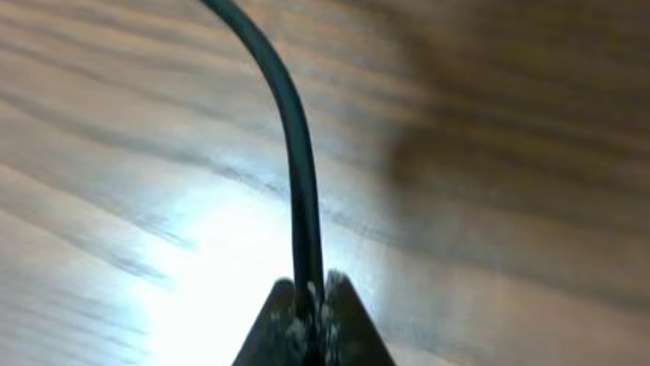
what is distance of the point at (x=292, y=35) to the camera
12 cm
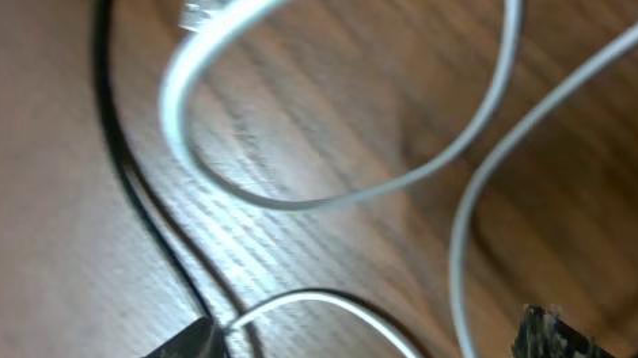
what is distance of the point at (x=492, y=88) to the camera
13 cm
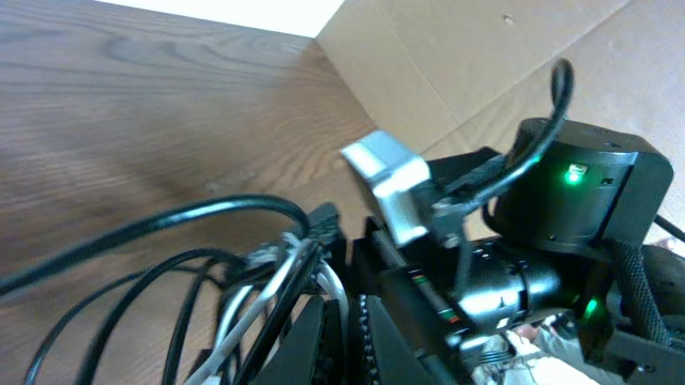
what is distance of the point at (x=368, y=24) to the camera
83 cm
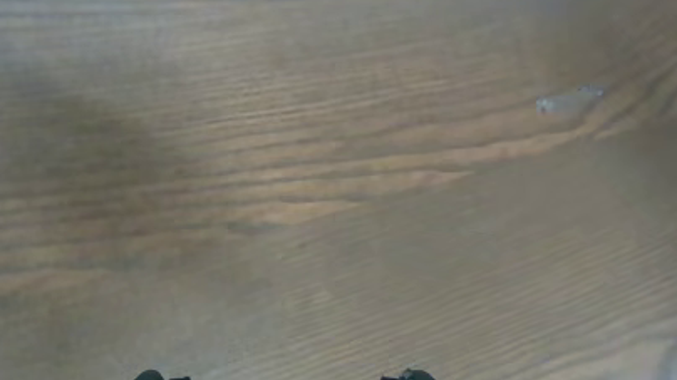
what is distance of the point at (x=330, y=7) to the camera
48 cm
